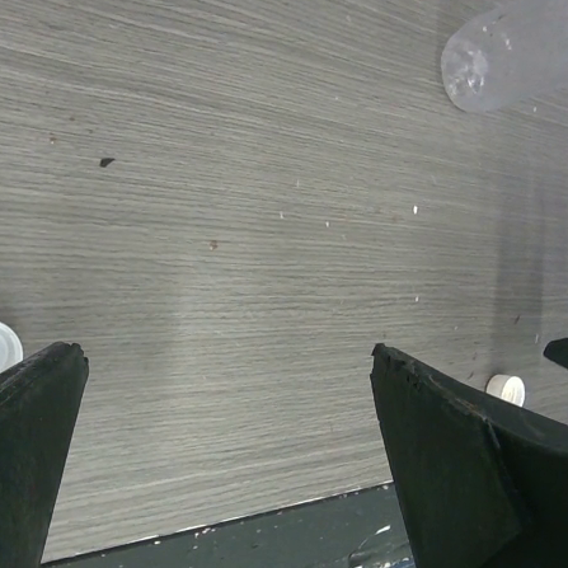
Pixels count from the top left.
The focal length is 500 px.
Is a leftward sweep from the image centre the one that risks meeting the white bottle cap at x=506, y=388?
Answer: no
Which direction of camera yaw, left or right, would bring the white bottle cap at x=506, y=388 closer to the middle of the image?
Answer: right
